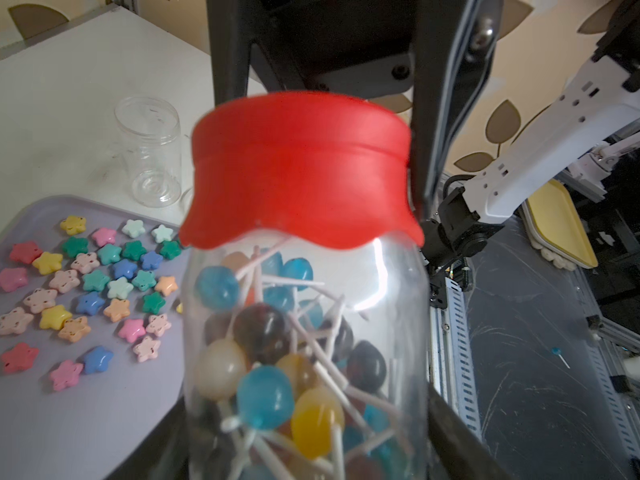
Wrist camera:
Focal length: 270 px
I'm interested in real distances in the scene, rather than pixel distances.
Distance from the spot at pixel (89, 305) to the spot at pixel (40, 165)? Roughly 7.9 inches
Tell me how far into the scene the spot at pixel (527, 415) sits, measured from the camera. Roughly 17.3 inches
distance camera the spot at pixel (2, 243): Roughly 10.8 inches
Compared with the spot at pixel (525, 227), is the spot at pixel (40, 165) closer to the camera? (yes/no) Yes
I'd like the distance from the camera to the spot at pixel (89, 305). Roughly 10.7 inches
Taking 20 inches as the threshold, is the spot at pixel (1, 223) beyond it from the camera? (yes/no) No
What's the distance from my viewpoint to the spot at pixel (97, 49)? Roughly 18.3 inches
